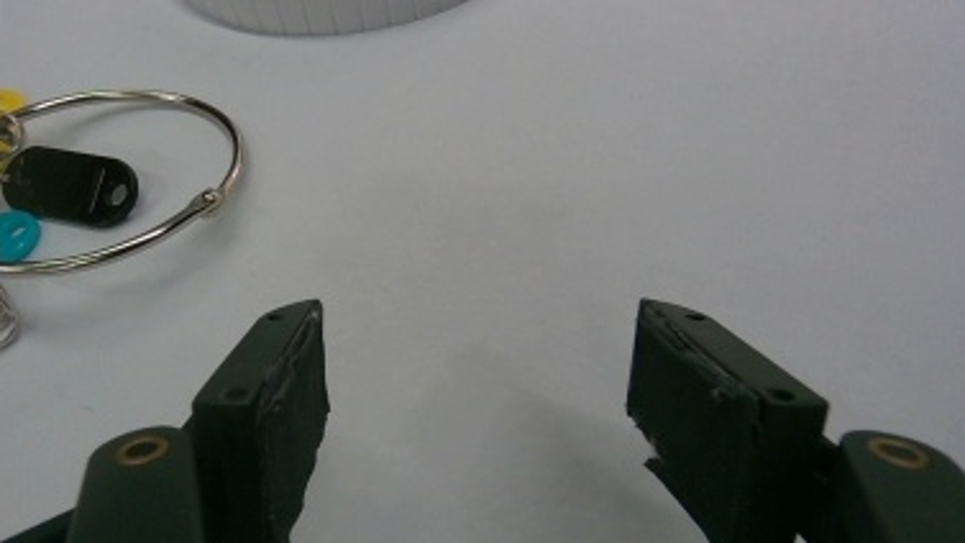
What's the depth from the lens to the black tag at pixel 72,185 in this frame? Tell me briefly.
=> Close to 166 mm.
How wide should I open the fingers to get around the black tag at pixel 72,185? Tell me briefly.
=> Probably around 20 mm.
